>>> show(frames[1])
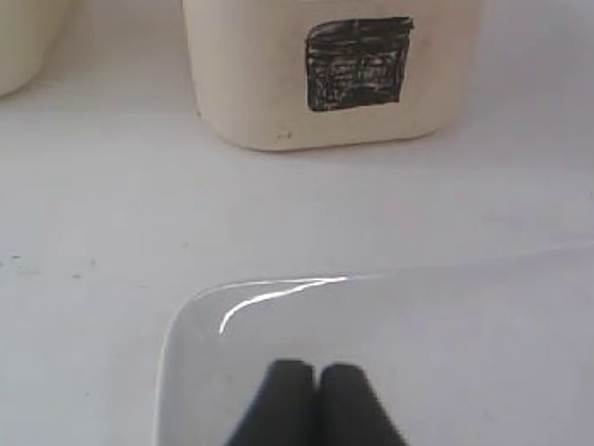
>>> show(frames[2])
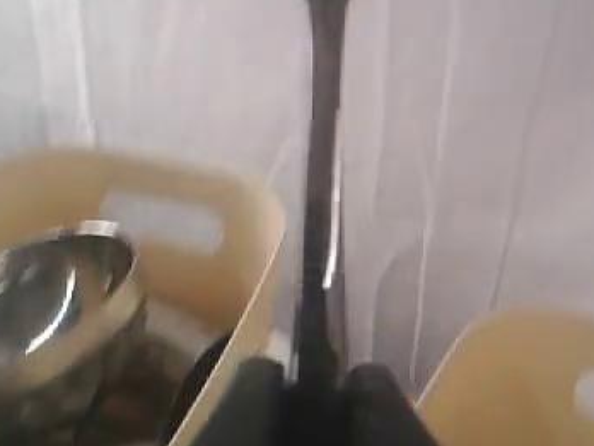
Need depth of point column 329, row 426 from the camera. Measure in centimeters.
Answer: 10.8 cm
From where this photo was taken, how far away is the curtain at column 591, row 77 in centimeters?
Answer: 45.8 cm
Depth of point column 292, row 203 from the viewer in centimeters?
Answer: 63.1 cm
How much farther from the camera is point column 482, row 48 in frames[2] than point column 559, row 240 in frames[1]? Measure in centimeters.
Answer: 7.2 cm
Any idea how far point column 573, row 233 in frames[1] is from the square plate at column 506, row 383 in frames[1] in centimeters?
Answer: 11.1 cm
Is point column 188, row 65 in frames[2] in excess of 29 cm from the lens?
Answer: yes
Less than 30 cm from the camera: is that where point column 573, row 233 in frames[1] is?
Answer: no
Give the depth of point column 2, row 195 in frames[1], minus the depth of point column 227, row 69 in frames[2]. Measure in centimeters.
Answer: -15.2 cm
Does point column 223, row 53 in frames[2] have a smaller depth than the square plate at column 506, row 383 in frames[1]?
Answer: no
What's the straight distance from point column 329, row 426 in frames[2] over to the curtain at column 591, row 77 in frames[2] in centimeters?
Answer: 39.8 cm
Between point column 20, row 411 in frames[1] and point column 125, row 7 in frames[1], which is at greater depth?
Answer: point column 125, row 7 in frames[1]
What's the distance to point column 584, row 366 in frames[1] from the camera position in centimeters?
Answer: 34.7 cm
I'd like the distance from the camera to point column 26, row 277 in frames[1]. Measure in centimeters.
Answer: 40.1 cm
